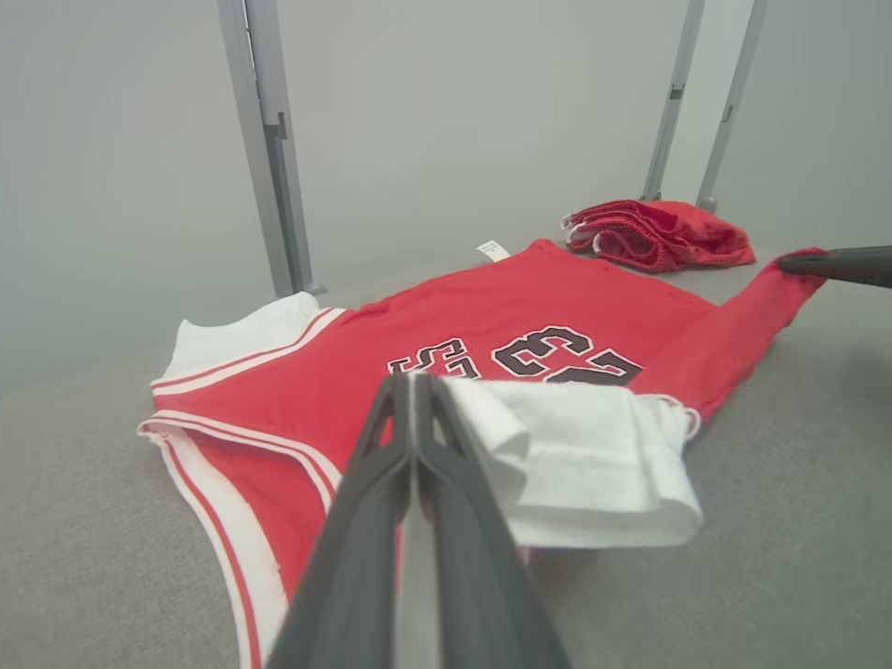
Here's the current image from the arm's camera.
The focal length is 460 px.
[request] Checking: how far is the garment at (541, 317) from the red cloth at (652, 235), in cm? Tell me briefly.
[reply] They're about 17.3 cm apart.
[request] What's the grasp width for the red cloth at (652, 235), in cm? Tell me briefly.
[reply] Something like 6.9 cm.
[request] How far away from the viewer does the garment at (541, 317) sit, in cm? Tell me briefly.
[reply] About 38.3 cm.
